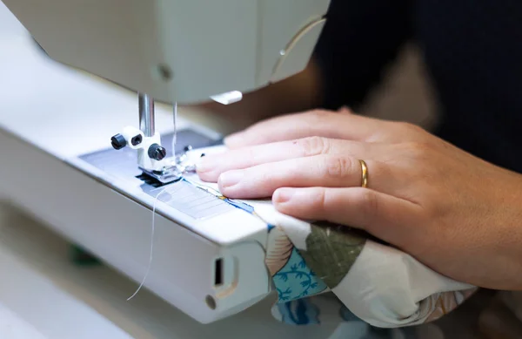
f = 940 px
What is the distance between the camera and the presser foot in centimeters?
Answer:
48.5
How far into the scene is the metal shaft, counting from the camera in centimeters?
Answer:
47.3
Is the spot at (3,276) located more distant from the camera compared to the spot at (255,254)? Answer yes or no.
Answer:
Yes.
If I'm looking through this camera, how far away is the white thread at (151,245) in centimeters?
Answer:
45.5
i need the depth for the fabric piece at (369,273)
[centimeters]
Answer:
44.6
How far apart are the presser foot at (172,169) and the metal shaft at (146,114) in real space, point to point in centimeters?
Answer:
3.2
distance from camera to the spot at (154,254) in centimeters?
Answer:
45.6
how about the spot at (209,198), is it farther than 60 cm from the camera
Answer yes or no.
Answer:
No.
